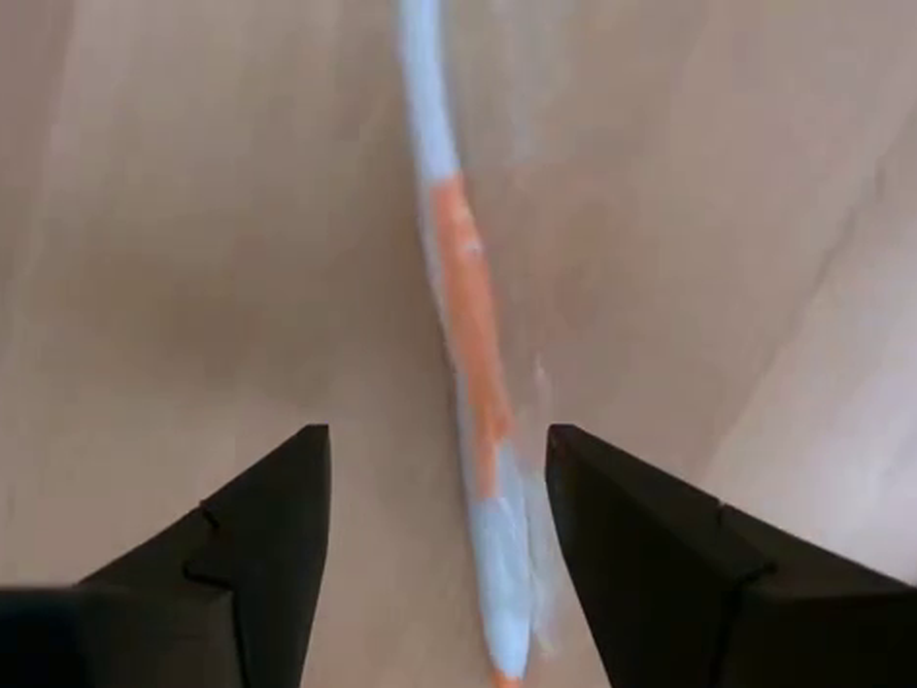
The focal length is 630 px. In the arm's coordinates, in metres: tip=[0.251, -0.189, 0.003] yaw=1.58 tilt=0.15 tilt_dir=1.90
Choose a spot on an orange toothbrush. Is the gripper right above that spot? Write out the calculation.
Orange toothbrush: pixel (467, 313)
Spot straight below the gripper: (430, 415)
Gap right in the picture: about 0.006 m
Gap up in the picture: about 0.021 m
Picture right, in the arm's axes = (cos(yaw), sin(yaw)) = (cos(1.58), sin(1.58)) = (-0.009, 1.000)
Picture up, in the arm's axes = (-sin(yaw), cos(yaw)) = (-1.000, -0.009)
Move = gap right * picture right + gap up * picture up = 0.006 * (-0.009, 1.000) + 0.021 * (-1.000, -0.009) = (-0.021, 0.006) m
Target = tip + move = (0.251, -0.189) + (-0.021, 0.006) = (0.230, -0.183) m
Length of the move = sqrt((-0.021)^2 + 0.006^2) = 0.022 m
Lined up (within 0.02 m)? 0.022 >= 0.02, so no
